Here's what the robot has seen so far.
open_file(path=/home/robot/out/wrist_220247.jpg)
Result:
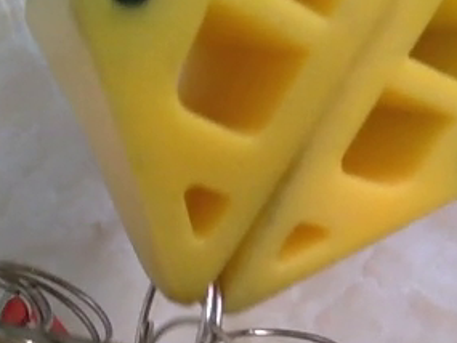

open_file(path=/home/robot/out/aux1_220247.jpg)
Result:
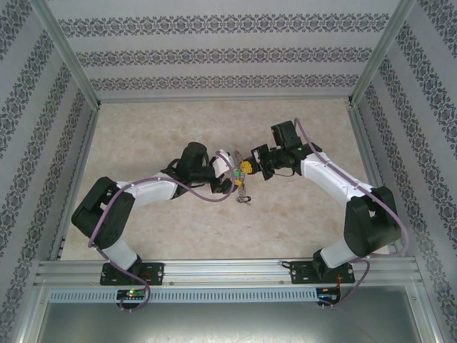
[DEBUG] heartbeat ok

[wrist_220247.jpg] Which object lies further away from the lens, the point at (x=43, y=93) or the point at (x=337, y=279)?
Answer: Seen from the camera, of the point at (x=43, y=93) and the point at (x=337, y=279) the further one is the point at (x=43, y=93).
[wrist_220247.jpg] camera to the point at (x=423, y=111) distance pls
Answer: The distance between the lens and the point at (x=423, y=111) is 6.6 centimeters.
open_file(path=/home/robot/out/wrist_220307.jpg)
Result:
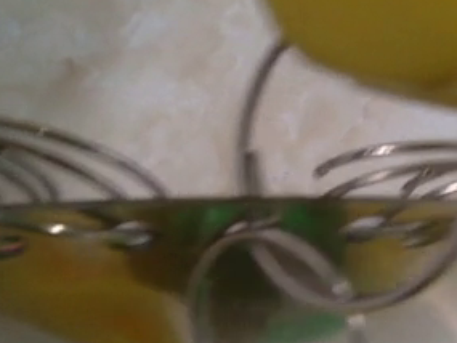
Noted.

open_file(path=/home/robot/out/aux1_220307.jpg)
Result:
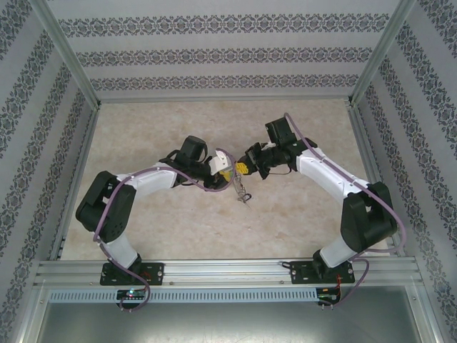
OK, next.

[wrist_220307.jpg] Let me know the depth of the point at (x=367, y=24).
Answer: The point at (x=367, y=24) is at a depth of 3.5 centimeters.
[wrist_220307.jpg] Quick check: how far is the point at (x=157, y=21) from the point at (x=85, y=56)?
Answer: A straight line from the point at (x=157, y=21) to the point at (x=85, y=56) would be 3.3 centimeters long.
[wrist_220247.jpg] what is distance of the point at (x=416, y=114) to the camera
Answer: The estimated depth of the point at (x=416, y=114) from the camera is 6.8 centimeters.
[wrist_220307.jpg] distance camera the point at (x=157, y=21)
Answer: Along the camera's viewing axis, the point at (x=157, y=21) is 27.1 centimeters out.
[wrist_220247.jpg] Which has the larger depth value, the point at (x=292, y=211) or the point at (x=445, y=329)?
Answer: Between the point at (x=445, y=329) and the point at (x=292, y=211), the one that lies farther from the camera is the point at (x=445, y=329).
